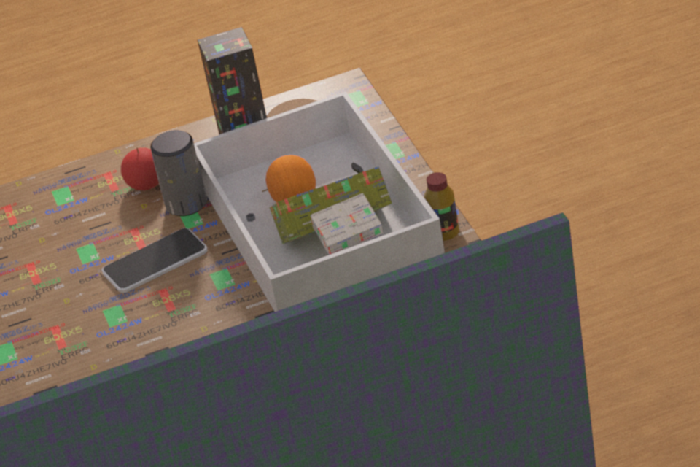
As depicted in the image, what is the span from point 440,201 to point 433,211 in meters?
0.028

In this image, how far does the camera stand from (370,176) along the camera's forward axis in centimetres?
312.7

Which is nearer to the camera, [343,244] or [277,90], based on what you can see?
[343,244]

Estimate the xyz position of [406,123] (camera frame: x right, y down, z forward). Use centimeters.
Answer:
(12.3, -23.9, 463.2)

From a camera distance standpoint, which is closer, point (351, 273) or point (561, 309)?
point (561, 309)

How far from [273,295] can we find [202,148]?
0.367 m

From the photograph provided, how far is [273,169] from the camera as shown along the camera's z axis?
3204 mm

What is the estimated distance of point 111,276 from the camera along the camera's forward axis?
3.168m

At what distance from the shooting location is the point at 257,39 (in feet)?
16.374

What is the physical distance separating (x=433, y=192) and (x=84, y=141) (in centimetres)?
183.1

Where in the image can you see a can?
[179,173]

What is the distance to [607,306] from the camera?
4.059 meters

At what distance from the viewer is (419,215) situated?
312.4 cm

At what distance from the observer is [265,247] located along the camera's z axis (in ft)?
10.421

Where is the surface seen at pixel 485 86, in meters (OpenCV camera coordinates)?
(0.300, -0.325, 4.699)

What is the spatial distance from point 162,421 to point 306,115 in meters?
0.819

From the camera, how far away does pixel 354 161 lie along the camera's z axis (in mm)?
3219

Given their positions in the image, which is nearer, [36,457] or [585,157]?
[36,457]
